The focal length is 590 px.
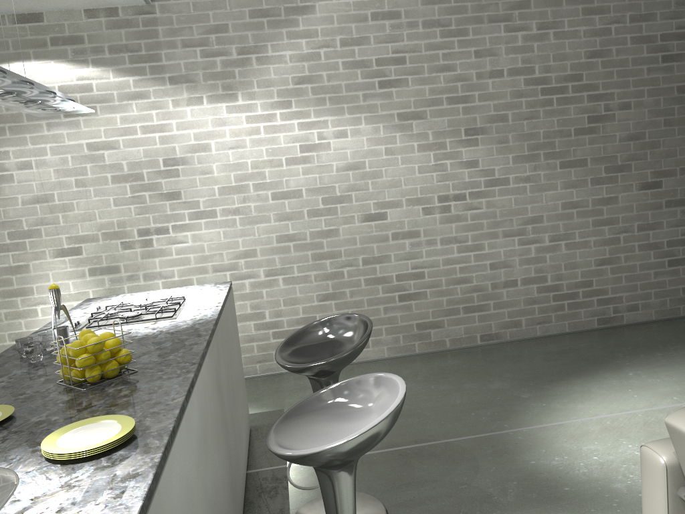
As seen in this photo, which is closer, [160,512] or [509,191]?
[160,512]

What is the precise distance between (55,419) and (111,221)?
3.21 m

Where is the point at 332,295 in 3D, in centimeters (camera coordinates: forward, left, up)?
(491, 8, -32)

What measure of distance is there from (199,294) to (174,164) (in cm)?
161

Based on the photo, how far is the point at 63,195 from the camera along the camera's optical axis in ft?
15.0

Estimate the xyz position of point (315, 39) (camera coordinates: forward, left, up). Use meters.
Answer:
(4.64, 0.21, 1.70)

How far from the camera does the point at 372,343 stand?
500cm

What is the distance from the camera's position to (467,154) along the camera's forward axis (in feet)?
16.1

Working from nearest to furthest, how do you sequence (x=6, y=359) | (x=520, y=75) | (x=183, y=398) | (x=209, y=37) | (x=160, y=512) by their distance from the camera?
(x=160, y=512) < (x=183, y=398) < (x=6, y=359) < (x=209, y=37) < (x=520, y=75)

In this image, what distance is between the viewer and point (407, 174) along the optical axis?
4.86m

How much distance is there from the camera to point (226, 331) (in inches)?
122

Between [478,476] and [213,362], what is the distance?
58.8 inches

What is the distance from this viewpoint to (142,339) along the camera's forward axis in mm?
2493

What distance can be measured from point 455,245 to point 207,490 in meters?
3.47

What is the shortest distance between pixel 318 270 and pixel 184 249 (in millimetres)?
1088

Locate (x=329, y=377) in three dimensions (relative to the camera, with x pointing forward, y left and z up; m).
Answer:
(2.56, 0.06, -0.52)

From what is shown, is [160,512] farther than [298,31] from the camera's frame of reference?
No

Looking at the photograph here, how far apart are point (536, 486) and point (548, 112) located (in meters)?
3.21

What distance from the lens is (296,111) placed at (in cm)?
469

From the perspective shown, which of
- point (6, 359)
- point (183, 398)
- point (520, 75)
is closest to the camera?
point (183, 398)

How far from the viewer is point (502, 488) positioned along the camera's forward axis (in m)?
2.87

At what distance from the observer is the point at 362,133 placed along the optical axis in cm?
478
